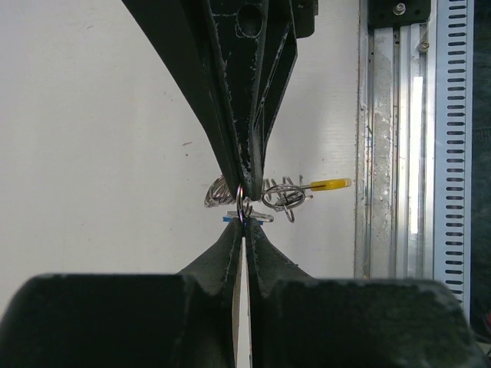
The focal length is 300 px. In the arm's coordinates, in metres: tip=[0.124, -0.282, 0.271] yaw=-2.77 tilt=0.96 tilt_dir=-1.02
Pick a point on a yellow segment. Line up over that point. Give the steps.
Yellow segment: pixel (333, 184)
Spot straight below the gripper: (295, 213)
Gap right in the image: about 0.048 m
Gap up in the image: about 0.037 m
Image right, in the arm's axes = (cos(yaw), sin(yaw)) = (cos(-2.77), sin(-2.77)) = (-0.932, -0.363)
Image up, in the arm's axes = (-sin(yaw), cos(yaw)) = (0.363, -0.932)
Move = gap right * image right + gap up * image up = 0.048 * (-0.932, -0.363) + 0.037 * (0.363, -0.932) = (-0.031, -0.052) m
New position = tip + move = (0.124, -0.282) + (-0.031, -0.052) = (0.093, -0.334) m
Distance to move = sqrt((-0.031)^2 + (-0.052)^2) = 0.061 m
Lined up before the move (within 0.02 m)? 0.061 >= 0.02, so no
